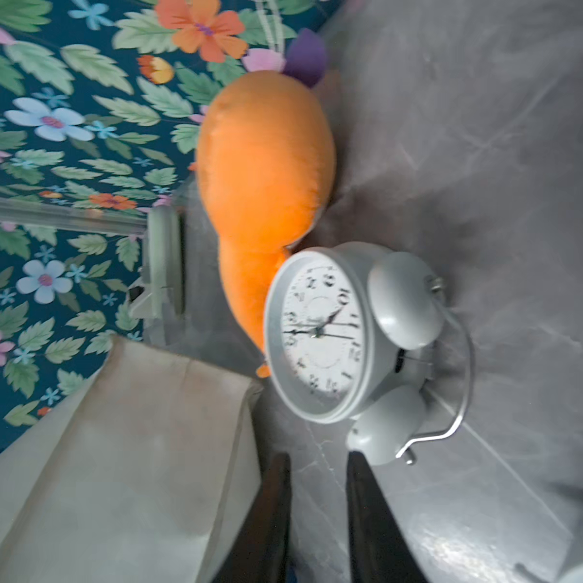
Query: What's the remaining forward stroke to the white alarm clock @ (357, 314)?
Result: 83 mm
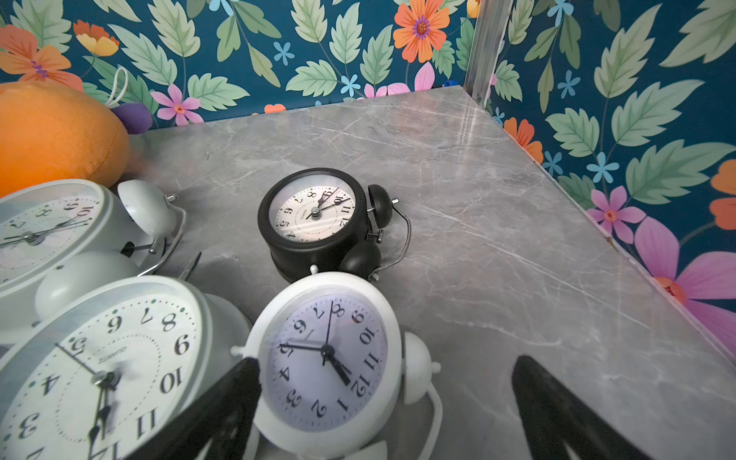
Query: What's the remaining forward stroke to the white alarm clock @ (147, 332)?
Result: 31 mm
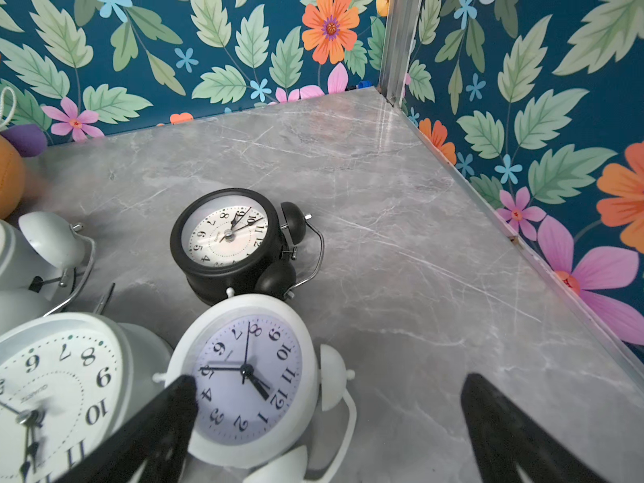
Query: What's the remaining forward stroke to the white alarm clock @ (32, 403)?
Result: 25 mm
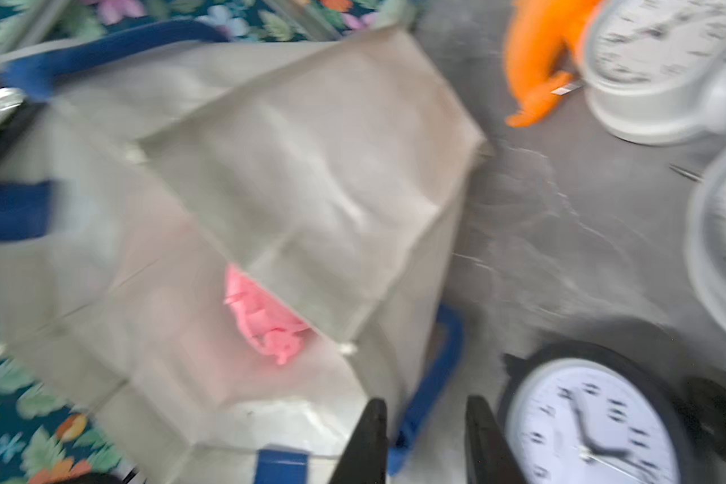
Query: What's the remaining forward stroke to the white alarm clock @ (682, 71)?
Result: 167 mm
